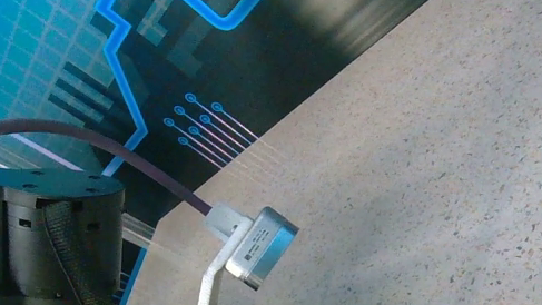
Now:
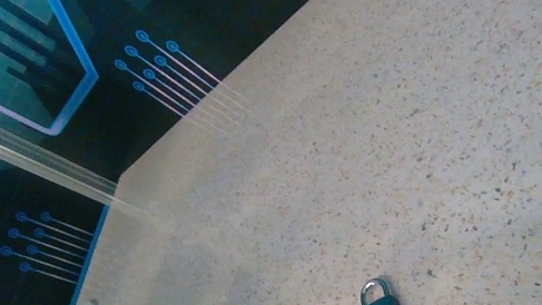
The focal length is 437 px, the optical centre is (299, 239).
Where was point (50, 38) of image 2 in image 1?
[109, 98]
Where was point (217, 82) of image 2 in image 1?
[255, 139]
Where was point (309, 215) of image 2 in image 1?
[344, 265]
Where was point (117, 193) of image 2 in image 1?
[155, 237]
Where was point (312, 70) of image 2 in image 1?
[346, 132]
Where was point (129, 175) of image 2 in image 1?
[167, 220]
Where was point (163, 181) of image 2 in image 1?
[201, 228]
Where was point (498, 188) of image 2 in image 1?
[519, 247]
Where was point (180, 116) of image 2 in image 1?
[219, 168]
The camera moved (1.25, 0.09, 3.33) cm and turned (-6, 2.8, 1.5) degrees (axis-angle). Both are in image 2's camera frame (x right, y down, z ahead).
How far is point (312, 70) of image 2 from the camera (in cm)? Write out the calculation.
In image 1: (346, 132)
Lens distortion: small
With the camera's turn undone = (346, 132) rotated by (6, -2.8, -1.5) degrees = (322, 82)
Disparity in y = 82 - 70 = 12 px
Pixels from centre = 82 - 239 = -157 px
Depth = (focal length * move down - pixels from centre * move ahead) / disparity = (437 * 0.09 - (-157) * 3.33) / 12 = (39.33 - (-522.81)) / 12 = 562.14 / 12 = 46.8 cm
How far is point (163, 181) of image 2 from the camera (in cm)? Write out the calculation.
In image 1: (201, 228)
Lens distortion: small
With the camera's turn undone = (201, 228) rotated by (6, -2.8, -1.5) degrees = (177, 184)
Disparity in x = 177 - 163 = 14 px
Pixels from centre = 177 - 299 = -122 px
Depth = (focal length * move right - pixels from centre * move ahead) / disparity = (437 * 1.25 - (-122) * 3.33) / 14 = (546.25 - (-406.26)) / 14 = 952.51 / 14 = 68.0 cm
